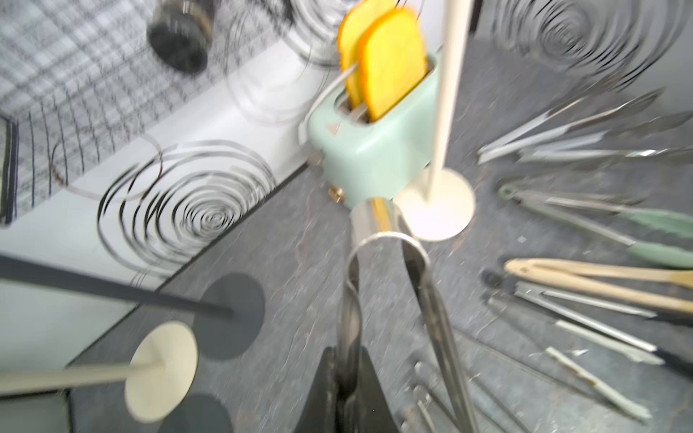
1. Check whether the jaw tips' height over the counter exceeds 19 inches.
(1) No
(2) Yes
(1) No
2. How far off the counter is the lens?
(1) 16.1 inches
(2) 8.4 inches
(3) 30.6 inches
(1) 16.1 inches
